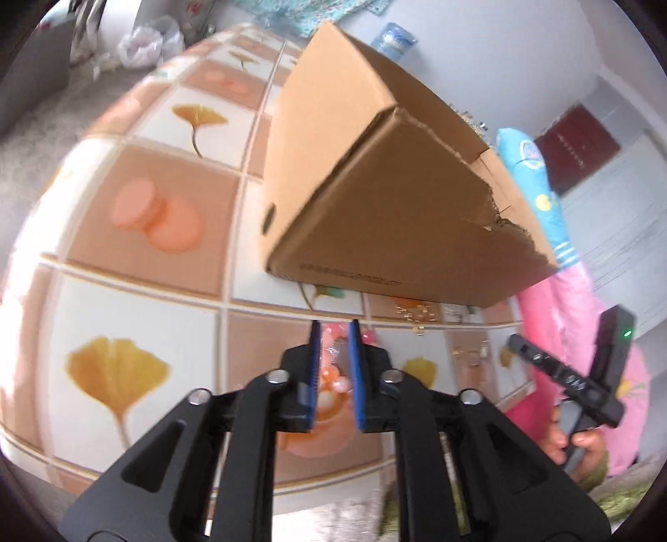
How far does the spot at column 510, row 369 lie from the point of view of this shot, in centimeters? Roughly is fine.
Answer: approx. 26 centimeters
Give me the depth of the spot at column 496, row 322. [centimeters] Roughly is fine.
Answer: approx. 29 centimeters
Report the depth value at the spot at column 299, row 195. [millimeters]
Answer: approx. 106 millimeters
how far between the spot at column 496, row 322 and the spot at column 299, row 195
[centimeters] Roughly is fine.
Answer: approx. 32 centimeters
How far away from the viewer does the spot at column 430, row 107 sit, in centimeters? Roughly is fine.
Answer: approx. 27 centimeters
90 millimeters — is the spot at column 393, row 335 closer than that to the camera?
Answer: no
